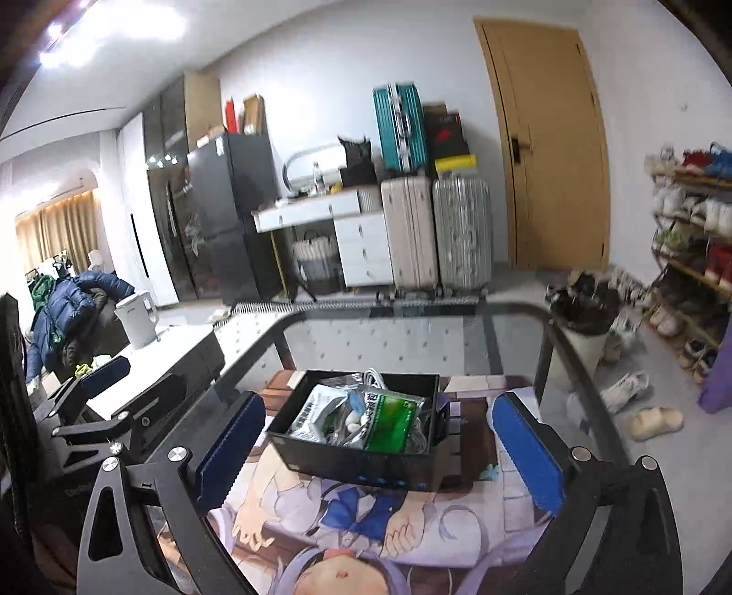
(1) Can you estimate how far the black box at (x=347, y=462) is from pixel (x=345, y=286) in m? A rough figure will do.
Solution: 1.9 m
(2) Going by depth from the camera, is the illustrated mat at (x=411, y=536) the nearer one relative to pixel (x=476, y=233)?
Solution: yes
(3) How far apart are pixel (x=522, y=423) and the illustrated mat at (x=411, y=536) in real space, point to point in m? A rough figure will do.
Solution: 0.2 m
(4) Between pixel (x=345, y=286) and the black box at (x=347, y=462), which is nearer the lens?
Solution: the black box at (x=347, y=462)
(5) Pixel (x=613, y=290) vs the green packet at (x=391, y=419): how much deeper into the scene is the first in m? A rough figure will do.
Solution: 1.0 m
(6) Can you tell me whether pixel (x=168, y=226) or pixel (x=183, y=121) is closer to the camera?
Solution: pixel (x=183, y=121)
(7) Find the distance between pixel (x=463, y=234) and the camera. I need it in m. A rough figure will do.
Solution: 1.6 m
